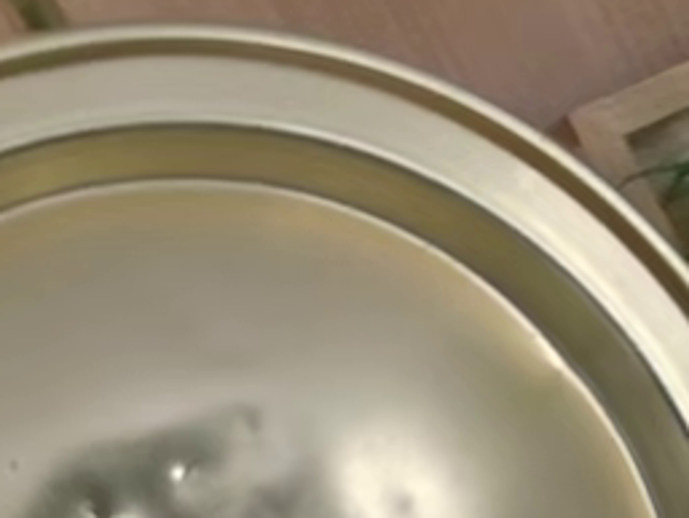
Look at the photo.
Which has the larger distance to the camera, the lid @ (210, 344) or the spot at (542, 119)?
the spot at (542, 119)
What's the length of the vector from the spot at (17, 57) to the lid @ (210, 344)?
43 millimeters
distance from camera to the spot at (502, 178)?
143 millimeters
How much is the distance from the spot at (427, 272) to the spot at (194, 253)?
31 millimeters
Work out how far the spot at (502, 178) is from the spot at (36, 205).
62 millimeters
is the spot at (17, 57) closer than 200 millimeters to the camera
yes
How far does the camera sit from the spot at (427, 272)?
143 millimeters
